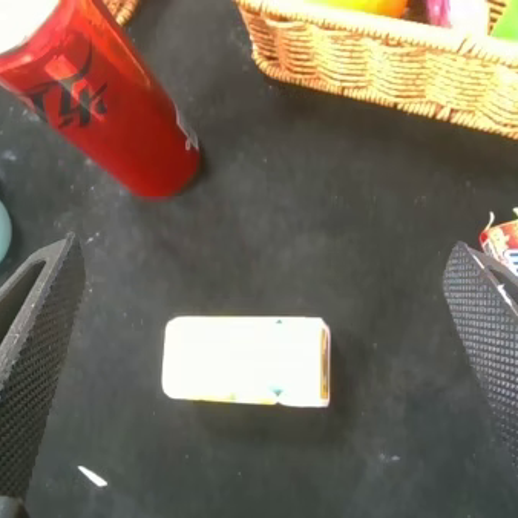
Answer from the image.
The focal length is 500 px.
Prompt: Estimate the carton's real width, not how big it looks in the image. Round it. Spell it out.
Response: Four centimetres

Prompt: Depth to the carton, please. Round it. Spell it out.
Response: Twenty-four centimetres

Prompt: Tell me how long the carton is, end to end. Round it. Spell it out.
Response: Eight centimetres

